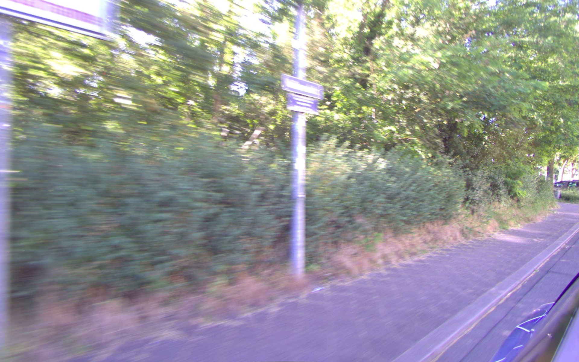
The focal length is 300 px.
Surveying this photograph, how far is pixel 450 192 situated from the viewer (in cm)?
739

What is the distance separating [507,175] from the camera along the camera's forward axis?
1090 centimetres

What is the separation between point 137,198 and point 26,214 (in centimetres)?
83

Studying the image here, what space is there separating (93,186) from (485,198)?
33.6 ft

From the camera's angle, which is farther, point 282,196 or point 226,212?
point 282,196

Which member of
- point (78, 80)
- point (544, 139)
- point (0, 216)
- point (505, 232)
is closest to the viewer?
point (0, 216)

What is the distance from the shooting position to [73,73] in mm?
3261

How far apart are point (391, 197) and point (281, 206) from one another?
2.77 m

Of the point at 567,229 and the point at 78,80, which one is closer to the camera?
the point at 78,80

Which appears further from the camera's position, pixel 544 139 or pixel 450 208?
pixel 544 139

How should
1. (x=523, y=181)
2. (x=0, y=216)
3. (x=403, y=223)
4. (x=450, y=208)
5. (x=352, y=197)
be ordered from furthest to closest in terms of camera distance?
(x=523, y=181)
(x=450, y=208)
(x=403, y=223)
(x=352, y=197)
(x=0, y=216)

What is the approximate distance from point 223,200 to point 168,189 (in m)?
0.73

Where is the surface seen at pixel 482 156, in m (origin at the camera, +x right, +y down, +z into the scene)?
(8.94, -0.91, 13.58)

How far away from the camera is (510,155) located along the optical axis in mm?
12340

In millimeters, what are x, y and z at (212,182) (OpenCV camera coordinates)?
(-861, 54, 3540)

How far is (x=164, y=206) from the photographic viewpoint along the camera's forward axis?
310cm

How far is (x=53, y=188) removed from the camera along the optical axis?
2421 mm

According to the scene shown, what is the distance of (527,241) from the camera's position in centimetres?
722

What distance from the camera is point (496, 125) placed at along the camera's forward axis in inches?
650

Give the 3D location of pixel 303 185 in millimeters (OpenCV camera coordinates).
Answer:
(252, 100, 4126)

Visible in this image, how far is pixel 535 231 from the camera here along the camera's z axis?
8554 millimetres

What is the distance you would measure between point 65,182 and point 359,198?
3947 mm

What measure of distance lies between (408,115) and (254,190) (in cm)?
557
